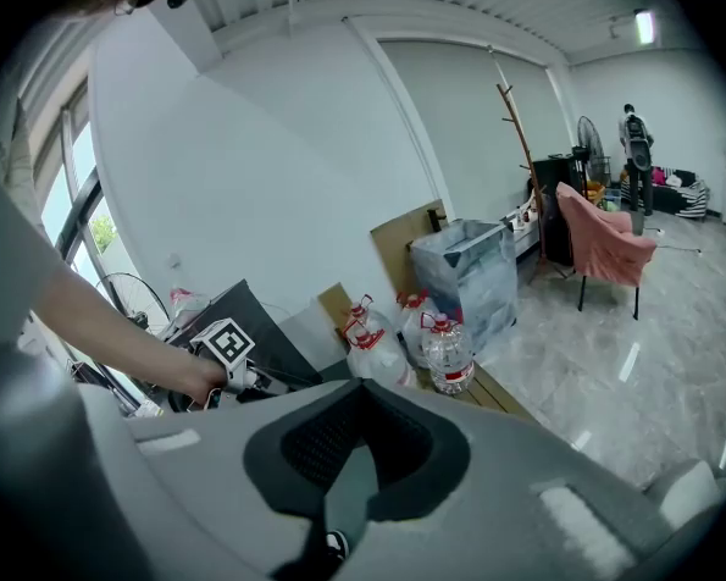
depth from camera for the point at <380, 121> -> 95.8 cm
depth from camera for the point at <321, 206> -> 107.6 cm
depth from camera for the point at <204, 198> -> 86.9 cm
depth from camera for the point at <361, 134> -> 96.9 cm
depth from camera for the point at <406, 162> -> 109.4 cm
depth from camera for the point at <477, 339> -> 111.0 cm
